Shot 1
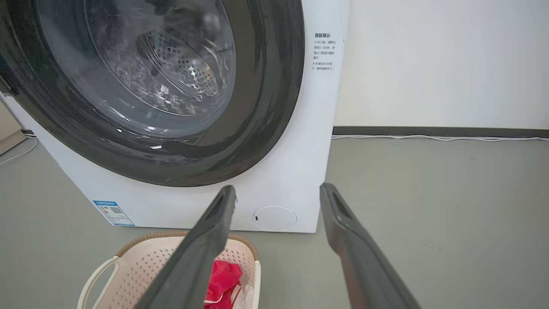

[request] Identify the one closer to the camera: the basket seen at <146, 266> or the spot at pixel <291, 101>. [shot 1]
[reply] Comparing how far the basket seen at <146, 266> and the spot at pixel <291, 101> are from the camera, the nearer is the spot at pixel <291, 101>.
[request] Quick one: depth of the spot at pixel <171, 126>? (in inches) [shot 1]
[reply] The spot at pixel <171, 126> has a depth from the camera of 15.6in.
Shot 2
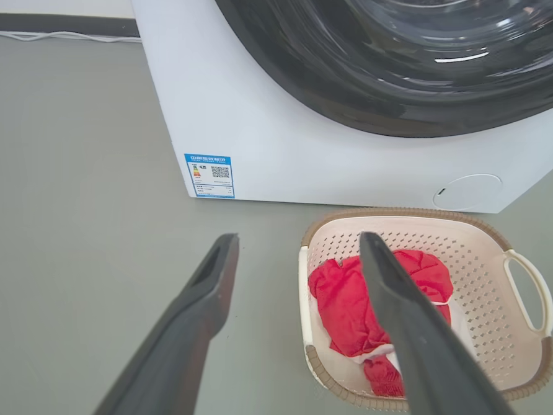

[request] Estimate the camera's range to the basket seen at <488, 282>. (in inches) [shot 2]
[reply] The basket seen at <488, 282> lies at roughly 16.3in from the camera.
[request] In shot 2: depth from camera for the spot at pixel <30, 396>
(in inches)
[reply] The range from the camera to the spot at pixel <30, 396> is 16.5in.
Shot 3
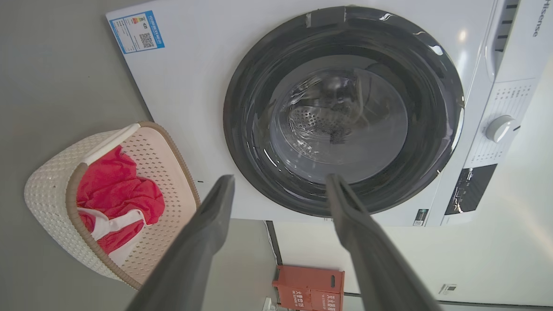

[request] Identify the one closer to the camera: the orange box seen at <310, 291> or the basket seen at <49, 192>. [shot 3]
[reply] Looking at the orange box seen at <310, 291> and the basket seen at <49, 192>, the camera sits closer to the basket.
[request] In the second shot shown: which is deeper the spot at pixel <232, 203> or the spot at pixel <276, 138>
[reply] As for the spot at pixel <232, 203> and the spot at pixel <276, 138>, the farther away is the spot at pixel <232, 203>.
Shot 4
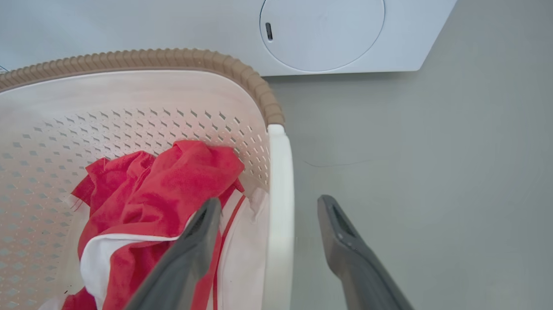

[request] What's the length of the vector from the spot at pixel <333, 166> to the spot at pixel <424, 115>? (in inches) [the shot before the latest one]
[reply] Going straight from the spot at pixel <333, 166> to the spot at pixel <424, 115> covers 9.5in.
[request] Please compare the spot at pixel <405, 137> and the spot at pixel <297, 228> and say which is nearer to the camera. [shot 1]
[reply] Of the two, the spot at pixel <405, 137> and the spot at pixel <297, 228>, the one nearest the camera is the spot at pixel <297, 228>.
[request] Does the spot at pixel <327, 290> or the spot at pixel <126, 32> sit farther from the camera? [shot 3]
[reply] When the spot at pixel <327, 290> and the spot at pixel <126, 32> are compared by camera distance, the farther is the spot at pixel <327, 290>.
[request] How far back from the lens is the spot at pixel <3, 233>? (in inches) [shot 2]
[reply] The spot at pixel <3, 233> is at a depth of 21.4in.
